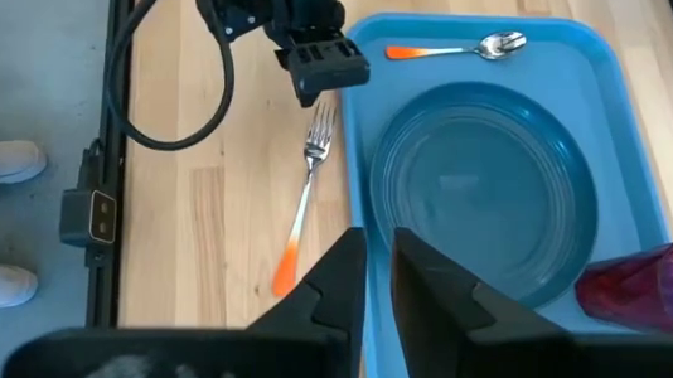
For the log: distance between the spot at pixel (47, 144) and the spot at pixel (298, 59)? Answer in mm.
1249 millimeters
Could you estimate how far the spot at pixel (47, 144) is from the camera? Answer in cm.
121.7 centimeters
